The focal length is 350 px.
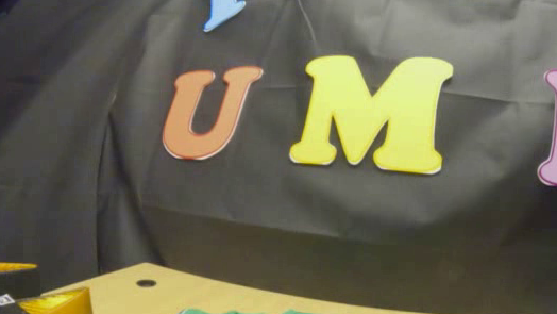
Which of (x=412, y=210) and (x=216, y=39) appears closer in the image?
(x=412, y=210)

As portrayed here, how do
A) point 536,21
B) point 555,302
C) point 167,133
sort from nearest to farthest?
1. point 555,302
2. point 536,21
3. point 167,133

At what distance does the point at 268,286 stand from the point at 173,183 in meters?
0.421

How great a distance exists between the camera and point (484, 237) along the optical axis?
0.591 meters

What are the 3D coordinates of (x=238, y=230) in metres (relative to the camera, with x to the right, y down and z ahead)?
(-0.106, 0.196, 0.835)

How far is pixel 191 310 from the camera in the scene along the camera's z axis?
2.101 ft

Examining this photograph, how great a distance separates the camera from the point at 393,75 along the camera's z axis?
0.759 metres

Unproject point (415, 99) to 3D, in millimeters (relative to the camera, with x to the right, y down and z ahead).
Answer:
(295, -155, 720)

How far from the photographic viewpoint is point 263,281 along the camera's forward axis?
2.656 ft

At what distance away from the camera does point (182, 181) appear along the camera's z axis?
3.092 feet

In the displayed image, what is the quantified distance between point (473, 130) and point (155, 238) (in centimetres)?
92.4

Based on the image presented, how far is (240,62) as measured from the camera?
3.247 ft

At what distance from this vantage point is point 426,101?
0.707 metres

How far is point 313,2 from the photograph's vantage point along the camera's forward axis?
0.927 m

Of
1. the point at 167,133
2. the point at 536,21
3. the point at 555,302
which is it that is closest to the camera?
the point at 555,302

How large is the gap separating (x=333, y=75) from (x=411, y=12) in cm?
29.0

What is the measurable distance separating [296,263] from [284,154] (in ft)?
0.948

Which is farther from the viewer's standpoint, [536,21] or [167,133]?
[167,133]

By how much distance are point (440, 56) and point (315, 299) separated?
28.61 inches

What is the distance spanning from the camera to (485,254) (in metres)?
0.589

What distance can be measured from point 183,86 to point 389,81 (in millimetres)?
647

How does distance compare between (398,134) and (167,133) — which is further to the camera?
(167,133)

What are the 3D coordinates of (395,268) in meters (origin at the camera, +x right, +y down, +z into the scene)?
(0.249, 0.277, 0.671)
